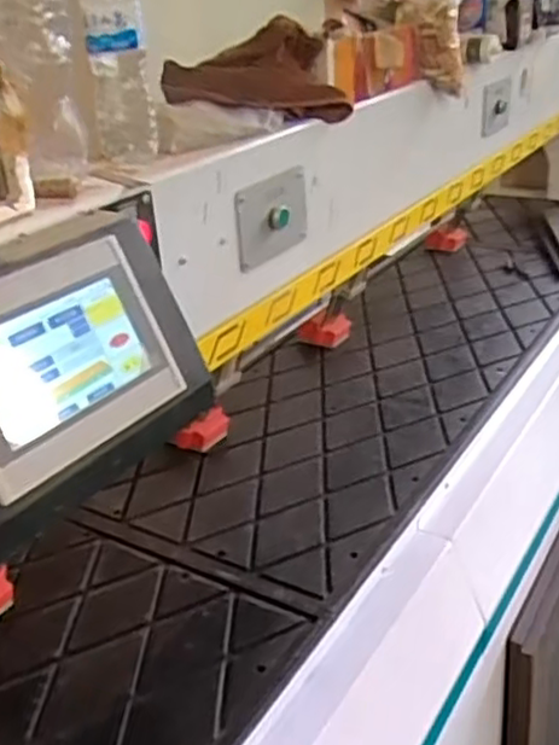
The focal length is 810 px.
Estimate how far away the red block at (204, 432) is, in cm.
121.9
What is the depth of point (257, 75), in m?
0.98
